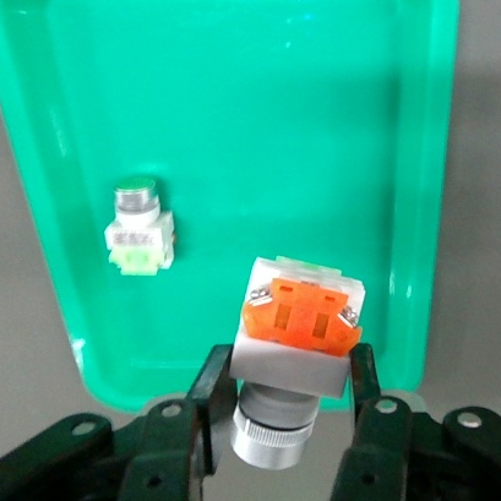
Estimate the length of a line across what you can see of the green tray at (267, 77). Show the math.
True size ~ 26.4 cm
Opposite edges: (22, 178), (442, 172)
Size in pixels = sqrt((442 - 22)**2 + (178 - 172)**2) = 420 px
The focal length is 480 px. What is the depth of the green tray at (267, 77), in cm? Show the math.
Distance = focal length * true size / size in pixels = 480 * 26.4 / 420 = 30.2 cm
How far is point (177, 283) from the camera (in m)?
0.36
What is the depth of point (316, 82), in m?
0.30
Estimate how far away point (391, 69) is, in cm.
29.7
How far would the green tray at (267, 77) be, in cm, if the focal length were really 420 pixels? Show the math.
Distance = focal length * true size / size in pixels = 420 * 26.4 / 420 = 26.4 cm
